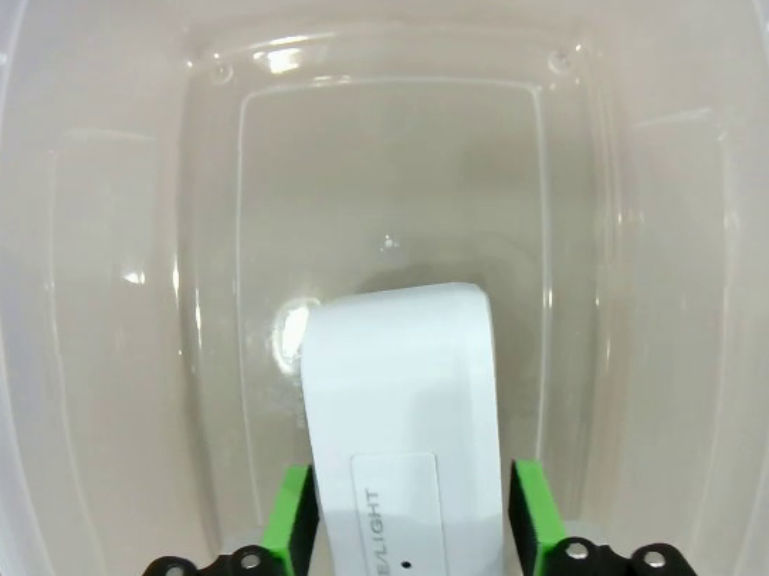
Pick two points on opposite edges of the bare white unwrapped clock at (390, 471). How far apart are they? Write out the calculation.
Actual size: about 4.5 cm
Endpoints: (316, 476), (499, 466)
Size in pixels = sqrt((499 - 316)^2 + (476 - 466)^2) = 183 px
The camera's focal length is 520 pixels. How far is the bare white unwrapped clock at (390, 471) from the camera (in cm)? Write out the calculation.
Distance = focal length * actual size / size in pixels = 520 * 4.5 / 183 = 12.8 cm
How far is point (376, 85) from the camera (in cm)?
17.7
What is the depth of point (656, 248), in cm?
16.0
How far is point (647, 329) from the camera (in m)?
0.17
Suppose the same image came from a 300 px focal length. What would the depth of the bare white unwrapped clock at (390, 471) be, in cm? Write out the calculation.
Distance = focal length * actual size / size in pixels = 300 * 4.5 / 183 = 7.4 cm
